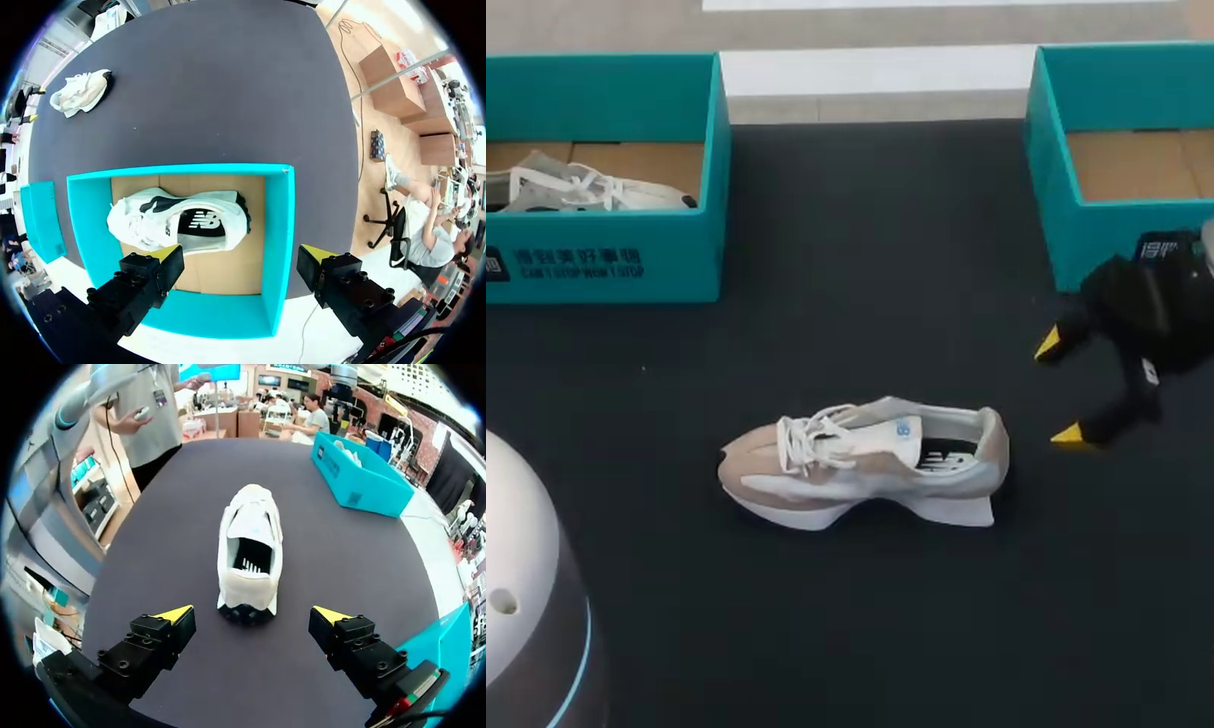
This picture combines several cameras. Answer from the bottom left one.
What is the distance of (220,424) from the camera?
2.093 meters

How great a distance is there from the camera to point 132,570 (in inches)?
11.50

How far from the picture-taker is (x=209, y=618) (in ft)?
0.790

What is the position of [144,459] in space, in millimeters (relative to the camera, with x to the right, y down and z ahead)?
(-526, -454, 651)

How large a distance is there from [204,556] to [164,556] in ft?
0.303

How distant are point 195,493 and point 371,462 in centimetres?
77.6

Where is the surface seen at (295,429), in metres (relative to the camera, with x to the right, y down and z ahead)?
(0.607, -1.413, 1.498)

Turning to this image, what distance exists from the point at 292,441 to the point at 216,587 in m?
1.857

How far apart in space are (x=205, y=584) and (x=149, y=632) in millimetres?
214

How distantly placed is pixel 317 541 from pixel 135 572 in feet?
1.327

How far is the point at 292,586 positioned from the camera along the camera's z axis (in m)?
0.271

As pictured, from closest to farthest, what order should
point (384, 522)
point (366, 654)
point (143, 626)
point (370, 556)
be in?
point (366, 654) → point (143, 626) → point (370, 556) → point (384, 522)

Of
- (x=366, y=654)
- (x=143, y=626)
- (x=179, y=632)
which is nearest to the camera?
(x=366, y=654)

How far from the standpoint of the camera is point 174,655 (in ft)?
0.242

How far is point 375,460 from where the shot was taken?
18.45 inches

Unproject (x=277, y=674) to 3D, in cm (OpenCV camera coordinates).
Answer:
(4.7, 19.2, 18.3)

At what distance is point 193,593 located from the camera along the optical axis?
0.876 ft

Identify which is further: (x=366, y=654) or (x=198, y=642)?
(x=198, y=642)

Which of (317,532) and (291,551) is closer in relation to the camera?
(291,551)

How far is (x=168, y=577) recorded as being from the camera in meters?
0.285

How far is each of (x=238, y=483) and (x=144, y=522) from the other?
0.959ft

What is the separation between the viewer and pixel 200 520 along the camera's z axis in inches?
14.61

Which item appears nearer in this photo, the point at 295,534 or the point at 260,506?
the point at 260,506
